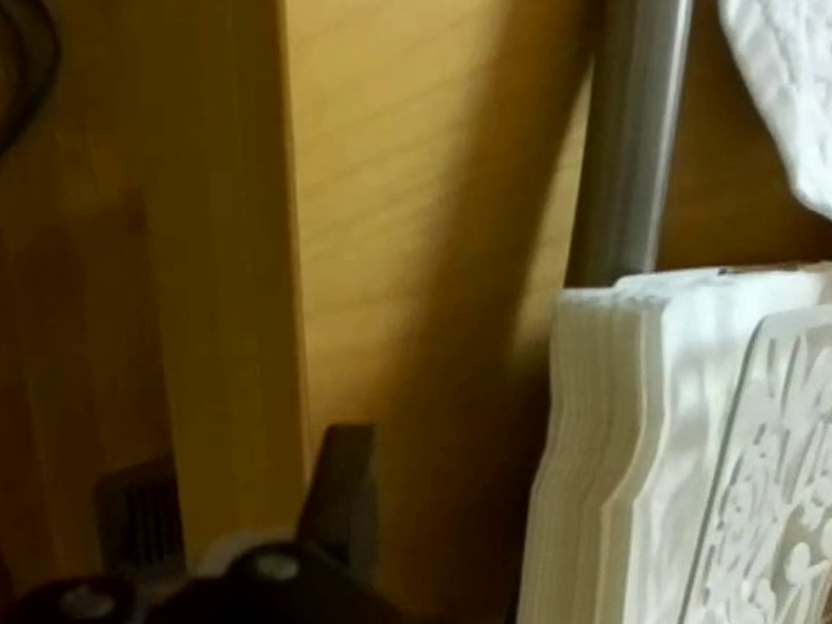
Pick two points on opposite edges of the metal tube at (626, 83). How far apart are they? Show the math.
Physical size ≈ 2.2 cm
Opposite edges: (593, 79), (681, 90)
Size in pixels = sqrt((681 - 593)^2 + (90 - 79)^2) = 89 px
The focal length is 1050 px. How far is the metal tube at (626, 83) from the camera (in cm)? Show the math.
Depth = focal length * physical size / size in pixels = 1050 * 2.2 / 89 = 26.0 cm
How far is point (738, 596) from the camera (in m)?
0.270
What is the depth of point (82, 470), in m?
1.010
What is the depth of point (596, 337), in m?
0.218
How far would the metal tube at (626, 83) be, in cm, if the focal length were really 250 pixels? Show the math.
Depth = focal length * physical size / size in pixels = 250 * 2.2 / 89 = 6.2 cm
